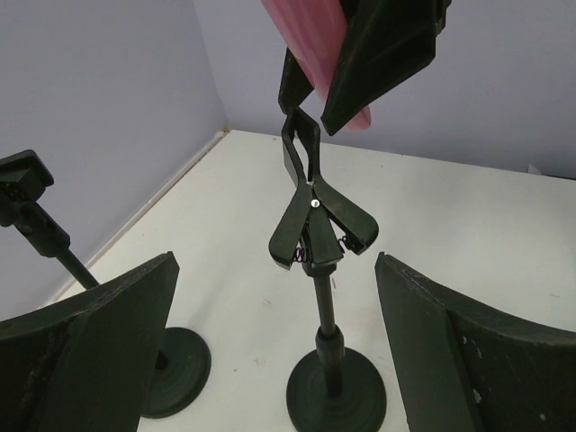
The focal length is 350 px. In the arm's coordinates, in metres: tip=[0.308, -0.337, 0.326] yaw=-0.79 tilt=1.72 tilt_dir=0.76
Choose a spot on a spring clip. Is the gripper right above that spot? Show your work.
Spring clip: pixel (310, 211)
Going straight down, the gripper lands: below the picture
Error right in the picture ≈ 0.017 m
Error up in the picture ≈ 0.030 m
Picture right, in the arm's axes = (cos(yaw), sin(yaw)) = (cos(-0.79), sin(-0.79)) = (0.704, -0.710)
Picture up, in the arm's axes = (-sin(yaw), cos(yaw)) = (0.710, 0.704)
Move = error right × picture right + error up × picture up = 0.017 × (0.704, -0.710) + 0.030 × (0.710, 0.704) = (0.033, 0.009) m
Target = tip + move = (0.308, -0.337) + (0.033, 0.009) = (0.341, -0.328) m
Length of the move = √(0.033² + 0.009²) = 0.034 m
Lined up (within 0.02 m)? 0.034 ≥ 0.02, so no
